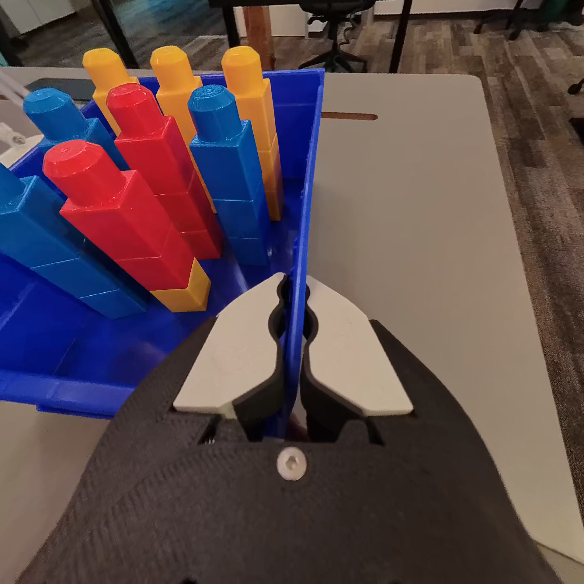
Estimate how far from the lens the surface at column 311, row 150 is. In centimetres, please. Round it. Around 16 cm.
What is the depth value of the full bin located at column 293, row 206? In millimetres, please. Around 277 mm.
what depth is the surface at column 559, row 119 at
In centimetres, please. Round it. Around 173 cm.
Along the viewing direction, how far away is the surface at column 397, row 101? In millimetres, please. Around 395 mm.
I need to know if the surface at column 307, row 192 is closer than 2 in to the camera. Nope.
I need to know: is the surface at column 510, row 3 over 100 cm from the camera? Yep.
